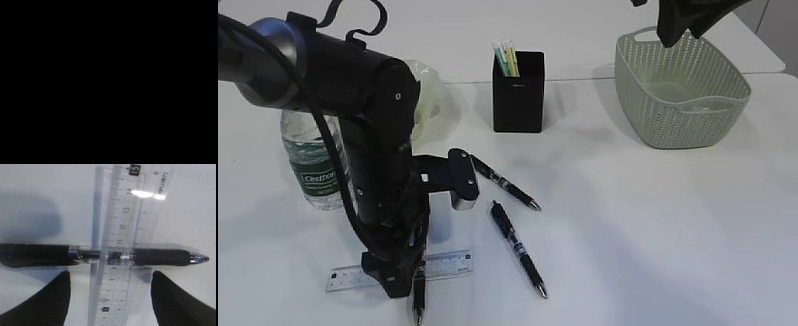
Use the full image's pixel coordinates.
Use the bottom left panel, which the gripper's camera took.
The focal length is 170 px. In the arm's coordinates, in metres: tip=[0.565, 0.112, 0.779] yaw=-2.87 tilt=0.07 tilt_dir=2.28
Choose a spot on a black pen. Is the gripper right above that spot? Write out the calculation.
Black pen: pixel (158, 257)
Going straight down, the gripper lands at: (111, 282)
Gap right in the picture ~ 0.032 m
Gap up in the picture ~ 0.021 m
Picture right, in the arm's axes = (cos(yaw), sin(yaw)) = (cos(-2.87), sin(-2.87)) = (-0.963, -0.268)
Picture up, in the arm's axes = (-sin(yaw), cos(yaw)) = (0.268, -0.963)
Move = gap right * picture right + gap up * picture up = 0.032 * (-0.963, -0.268) + 0.021 * (0.268, -0.963) = (-0.025, -0.029) m
Goal = tip + move = (0.565, 0.112) + (-0.025, -0.029) = (0.540, 0.083) m
Length of the move = sqrt((-0.025)**2 + (-0.029)**2) = 0.038 m
Lined up (within 0.02 m)? 0.038 >= 0.02, so no
